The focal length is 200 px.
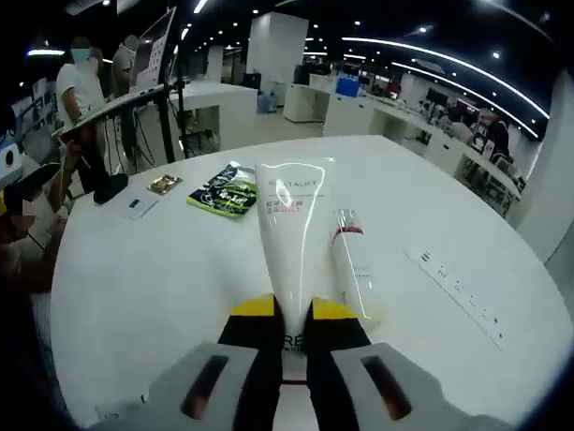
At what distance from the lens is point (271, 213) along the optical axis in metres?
0.12

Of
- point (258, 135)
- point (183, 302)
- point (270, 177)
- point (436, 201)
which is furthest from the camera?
point (258, 135)

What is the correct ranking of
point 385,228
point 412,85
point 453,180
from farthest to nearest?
point 412,85, point 453,180, point 385,228

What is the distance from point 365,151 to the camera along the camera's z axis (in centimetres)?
58.9

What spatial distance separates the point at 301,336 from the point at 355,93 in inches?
117.71

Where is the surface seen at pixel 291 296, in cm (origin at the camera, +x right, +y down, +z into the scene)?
(0.2, 4.0, 9.2)

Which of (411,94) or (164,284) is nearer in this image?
(164,284)

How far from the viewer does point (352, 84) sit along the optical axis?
223.5cm

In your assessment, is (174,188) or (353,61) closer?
(174,188)

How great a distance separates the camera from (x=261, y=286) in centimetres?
21.4

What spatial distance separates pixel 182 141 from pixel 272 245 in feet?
5.86

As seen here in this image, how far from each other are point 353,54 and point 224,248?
6.05 meters

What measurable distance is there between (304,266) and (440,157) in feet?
6.93

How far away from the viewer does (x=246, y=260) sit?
0.781 feet

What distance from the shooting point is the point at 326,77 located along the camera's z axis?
241.9 centimetres

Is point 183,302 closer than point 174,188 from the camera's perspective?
Yes

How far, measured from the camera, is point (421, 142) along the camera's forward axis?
12.450 feet

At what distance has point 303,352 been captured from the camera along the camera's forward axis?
0.09 metres

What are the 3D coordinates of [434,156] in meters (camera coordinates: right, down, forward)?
(1.473, -0.595, 1.524)

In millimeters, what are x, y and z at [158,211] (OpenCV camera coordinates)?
(-218, -6, 286)

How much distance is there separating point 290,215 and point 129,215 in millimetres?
317

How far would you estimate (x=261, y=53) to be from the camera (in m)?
3.14

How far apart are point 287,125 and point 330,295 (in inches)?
128.19
